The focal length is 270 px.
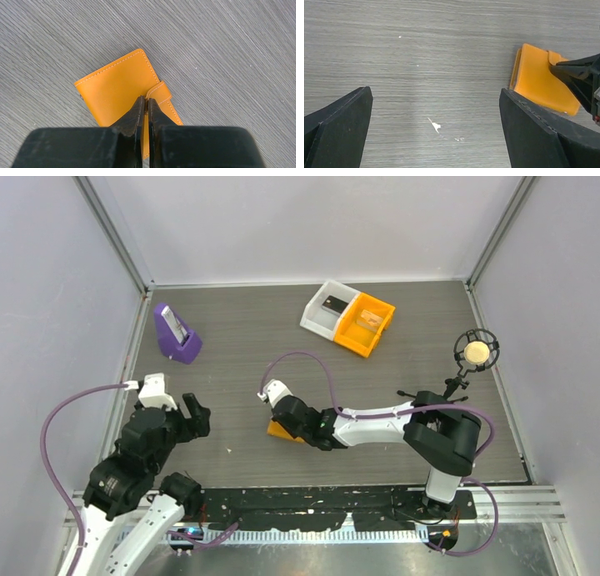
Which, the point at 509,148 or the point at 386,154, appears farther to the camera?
the point at 386,154

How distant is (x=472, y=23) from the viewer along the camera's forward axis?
386 millimetres

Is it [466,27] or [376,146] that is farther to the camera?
[466,27]

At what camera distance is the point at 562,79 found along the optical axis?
14.34 inches

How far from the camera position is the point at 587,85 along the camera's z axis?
1.042 feet

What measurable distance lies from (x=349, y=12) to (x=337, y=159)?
28.7 cm

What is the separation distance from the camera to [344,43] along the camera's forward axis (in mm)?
335

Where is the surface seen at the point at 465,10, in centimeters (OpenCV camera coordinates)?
(1.9, -10.8, 38.6)

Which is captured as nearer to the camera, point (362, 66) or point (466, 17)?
point (362, 66)

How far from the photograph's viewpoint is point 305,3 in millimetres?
328

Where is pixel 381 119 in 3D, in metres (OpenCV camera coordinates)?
(-0.090, 0.045, 0.337)

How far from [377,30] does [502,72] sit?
0.606ft

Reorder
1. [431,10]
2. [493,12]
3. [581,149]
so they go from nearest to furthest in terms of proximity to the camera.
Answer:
[581,149]
[431,10]
[493,12]

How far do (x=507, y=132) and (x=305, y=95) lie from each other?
273mm

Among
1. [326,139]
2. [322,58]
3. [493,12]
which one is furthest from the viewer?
[493,12]

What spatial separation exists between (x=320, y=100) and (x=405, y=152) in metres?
0.123

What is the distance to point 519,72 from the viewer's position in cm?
37.4

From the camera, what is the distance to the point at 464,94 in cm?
37.0

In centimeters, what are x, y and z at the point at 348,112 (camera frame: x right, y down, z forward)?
(-4.3, 1.1, 11.0)

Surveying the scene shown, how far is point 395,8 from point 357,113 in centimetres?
26.7

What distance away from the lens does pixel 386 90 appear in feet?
1.125

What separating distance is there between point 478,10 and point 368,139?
0.773 ft

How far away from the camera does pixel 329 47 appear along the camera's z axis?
330 mm
